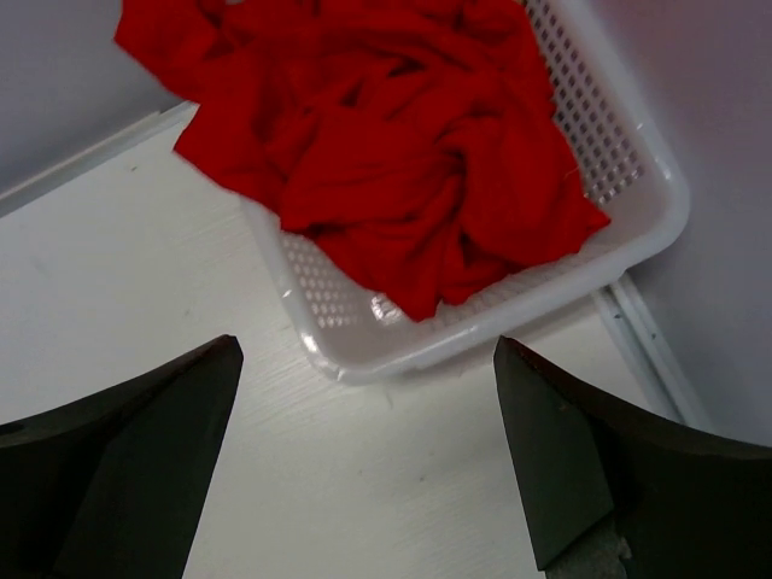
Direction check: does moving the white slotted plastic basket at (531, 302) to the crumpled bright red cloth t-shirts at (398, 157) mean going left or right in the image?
left
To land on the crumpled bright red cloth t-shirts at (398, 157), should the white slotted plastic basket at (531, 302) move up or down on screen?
up
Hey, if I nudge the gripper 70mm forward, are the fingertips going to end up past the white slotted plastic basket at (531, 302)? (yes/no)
no
